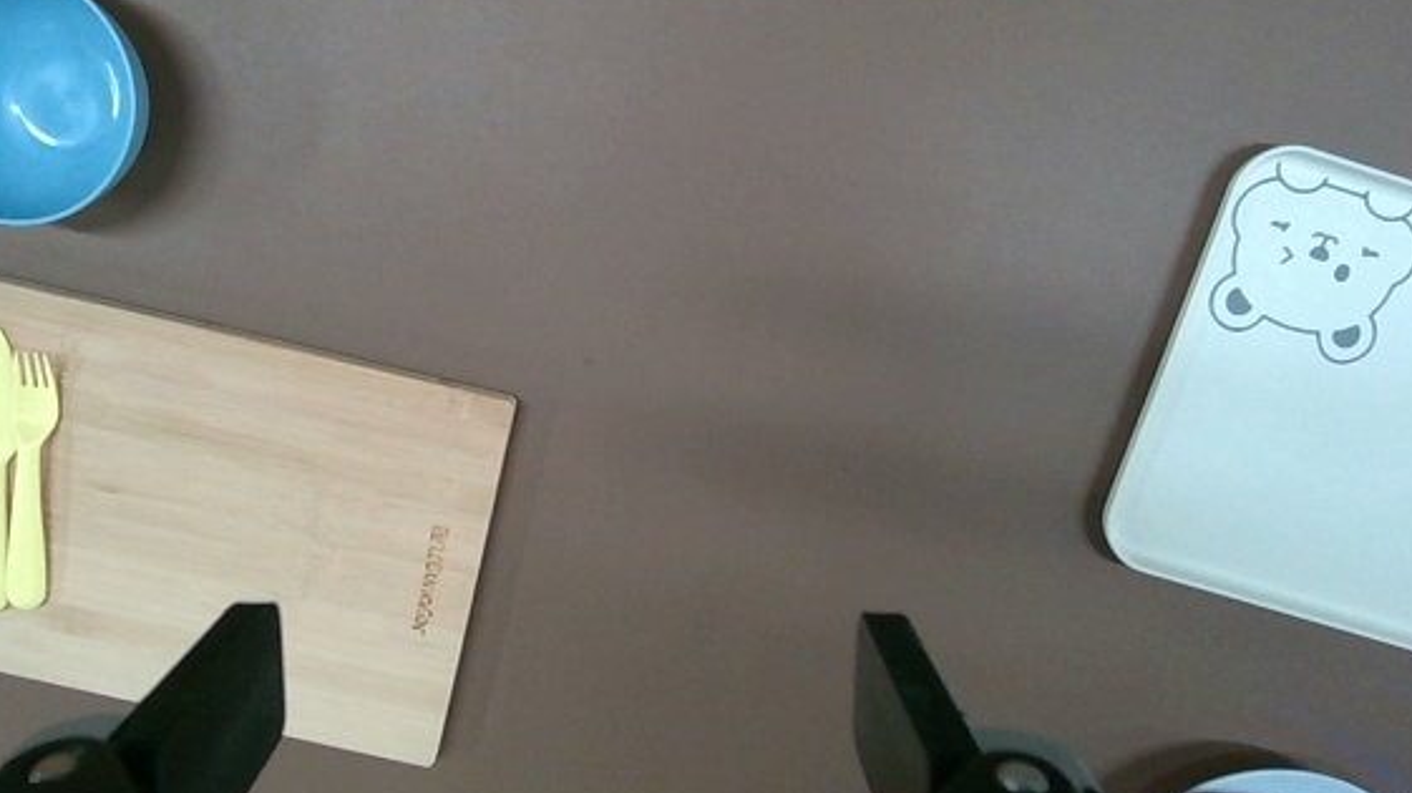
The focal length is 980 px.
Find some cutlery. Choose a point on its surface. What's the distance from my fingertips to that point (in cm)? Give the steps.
Where the fingertips would meet: at (570, 666), depth ≈ 16.4 cm
Cutlery: at (33, 373), depth ≈ 55.4 cm
Forward = object depth − fingertip depth = 55.4 − 16.4 = 39.0 cm
Right of the fingertips ≈ -33.2 cm
Down from the fingertips ≈ -1.9 cm
Total distance = √(forward² + right² + down²) = √(39.0² + (-33.2)² + (-1.9)²) = 51.3 cm
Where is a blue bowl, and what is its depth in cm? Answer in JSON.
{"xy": [11, 84], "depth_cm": 52.9}
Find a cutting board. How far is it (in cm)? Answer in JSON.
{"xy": [225, 469], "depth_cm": 56.4}
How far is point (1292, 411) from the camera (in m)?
0.574
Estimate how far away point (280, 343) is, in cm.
56.4
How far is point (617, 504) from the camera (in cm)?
58.1
